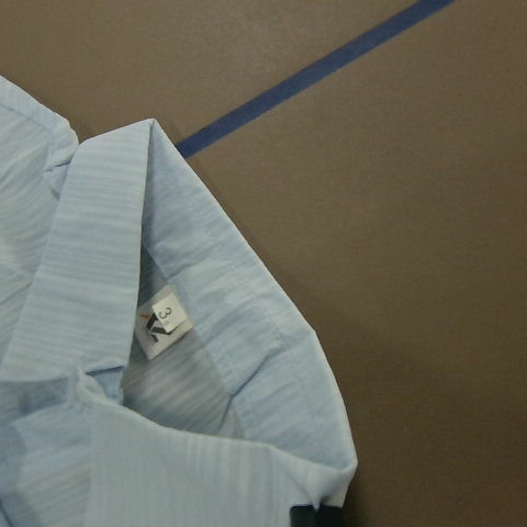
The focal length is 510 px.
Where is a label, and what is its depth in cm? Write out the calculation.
Position in the image: (163, 323)
Edge pixels: (137, 338), (181, 307)
Size in pixels = √((181 − 137)² + (338 − 307)²) = 54 px
True size ≈ 2.4 cm
Distance = focal length × true size / size in pixels = 510 × 2.4 / 54 = 22.7 cm
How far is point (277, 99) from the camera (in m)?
0.252
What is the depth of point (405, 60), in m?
0.248
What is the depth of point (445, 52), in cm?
24.6
